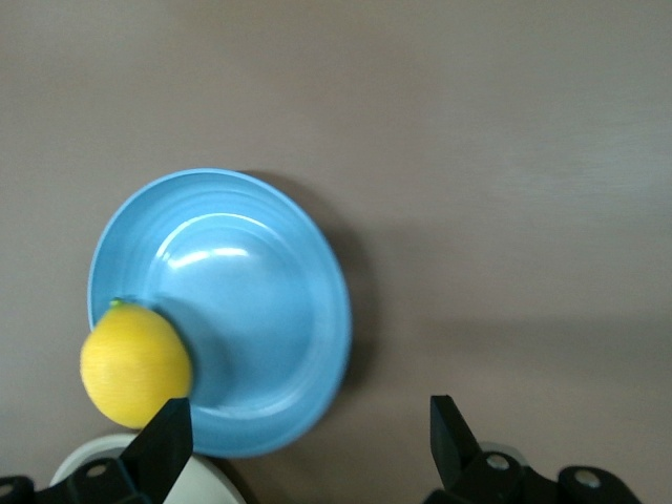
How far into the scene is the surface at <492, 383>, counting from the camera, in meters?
Estimated at 0.250 meters.
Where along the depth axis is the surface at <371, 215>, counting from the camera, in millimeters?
Maybe 259 millimeters.
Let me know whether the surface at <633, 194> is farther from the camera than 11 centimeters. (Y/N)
Y
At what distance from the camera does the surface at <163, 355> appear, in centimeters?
I'd estimate 26.9 centimeters.
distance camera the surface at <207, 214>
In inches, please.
The surface at <207, 214> sits about 10.9 inches away.
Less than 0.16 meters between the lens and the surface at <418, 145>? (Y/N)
N
